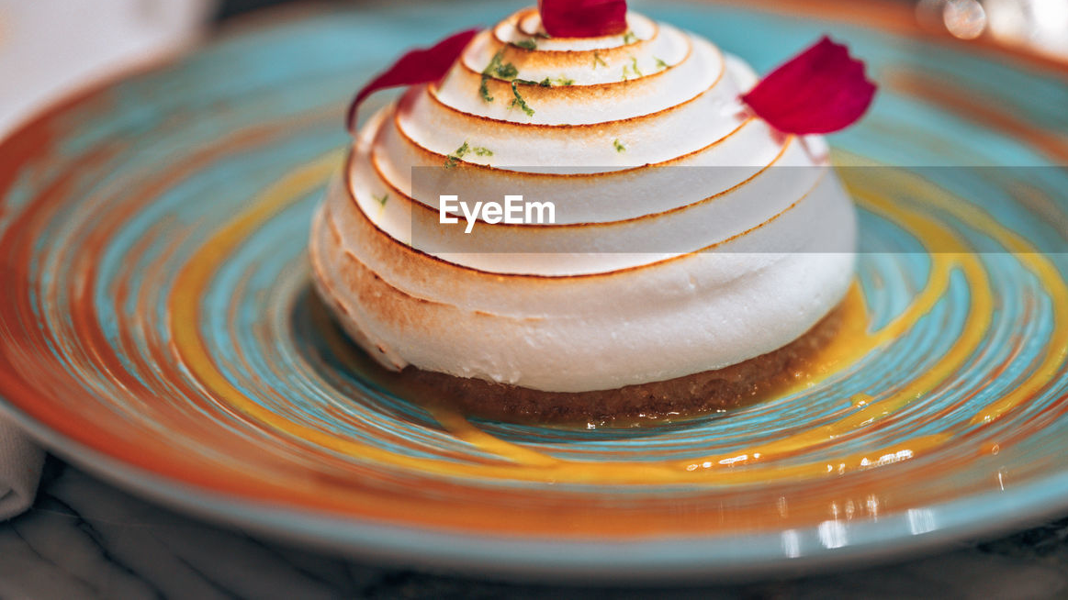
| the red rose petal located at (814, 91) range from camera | 29cm. |
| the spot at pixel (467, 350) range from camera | 26cm. |
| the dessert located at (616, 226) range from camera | 26cm. |
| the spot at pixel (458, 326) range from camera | 26cm. |
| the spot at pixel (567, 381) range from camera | 26cm. |
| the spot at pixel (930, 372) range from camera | 28cm. |
